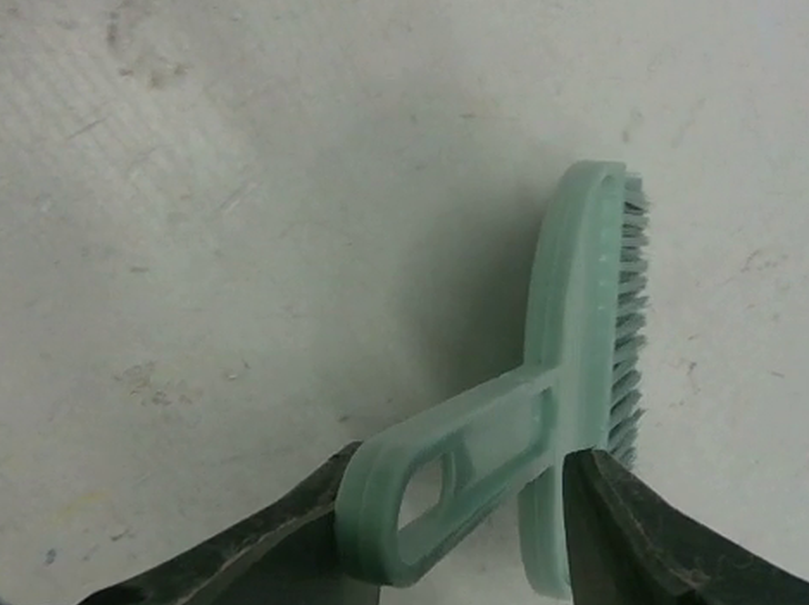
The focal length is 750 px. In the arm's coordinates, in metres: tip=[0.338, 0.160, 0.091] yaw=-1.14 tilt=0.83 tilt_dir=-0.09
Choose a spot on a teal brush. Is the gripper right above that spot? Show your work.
Teal brush: at (587, 302)
Spot straight below the gripper: (341, 383)
Error right in the picture ≈ 0.048 m
Error up in the picture ≈ 0.026 m
Picture right, in the arm's axes = (cos(yaw), sin(yaw)) = (cos(-1.14), sin(-1.14)) = (0.418, -0.909)
Picture up, in the arm's axes = (-sin(yaw), cos(yaw)) = (0.909, 0.418)
Move = error right * picture right + error up * picture up = 0.048 * (0.418, -0.909) + 0.026 * (0.909, 0.418) = (0.044, -0.033) m
Target = tip + move = (0.338, 0.160) + (0.044, -0.033) = (0.382, 0.127) m
Length of the move = sqrt(0.044^2 + (-0.033)^2) = 0.055 m
Lined up (within 0.02 m)? 0.055 >= 0.02, so no
